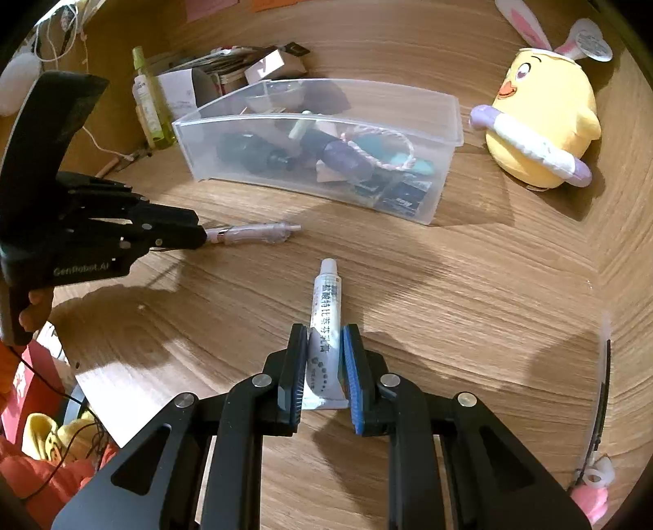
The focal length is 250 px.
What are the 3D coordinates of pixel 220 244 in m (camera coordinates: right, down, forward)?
(-0.078, -0.021, 0.184)

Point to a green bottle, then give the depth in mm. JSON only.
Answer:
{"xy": [149, 106], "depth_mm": 291}

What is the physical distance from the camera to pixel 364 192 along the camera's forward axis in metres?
0.182

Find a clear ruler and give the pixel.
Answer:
(600, 391)

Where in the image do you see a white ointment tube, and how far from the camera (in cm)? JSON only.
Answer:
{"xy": [326, 301], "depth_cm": 13.0}

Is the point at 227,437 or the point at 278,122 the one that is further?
the point at 278,122

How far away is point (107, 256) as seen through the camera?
9.9 cm

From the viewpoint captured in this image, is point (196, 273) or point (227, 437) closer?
point (227, 437)

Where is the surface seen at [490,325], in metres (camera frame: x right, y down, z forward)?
(0.102, 0.033, 0.125)

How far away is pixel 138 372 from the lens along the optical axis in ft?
0.396

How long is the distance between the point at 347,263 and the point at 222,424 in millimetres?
124

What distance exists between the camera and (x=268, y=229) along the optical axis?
0.178 meters

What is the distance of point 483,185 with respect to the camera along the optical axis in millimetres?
213

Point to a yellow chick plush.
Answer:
(543,118)

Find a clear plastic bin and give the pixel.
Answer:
[444, 162]

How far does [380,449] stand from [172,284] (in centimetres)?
17.0

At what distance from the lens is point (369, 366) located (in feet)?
0.296

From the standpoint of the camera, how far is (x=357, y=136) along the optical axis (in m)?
0.146

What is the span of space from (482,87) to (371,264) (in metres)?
0.338

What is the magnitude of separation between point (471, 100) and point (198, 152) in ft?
1.230

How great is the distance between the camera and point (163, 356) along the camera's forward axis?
128 mm

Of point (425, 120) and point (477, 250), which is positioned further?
point (425, 120)
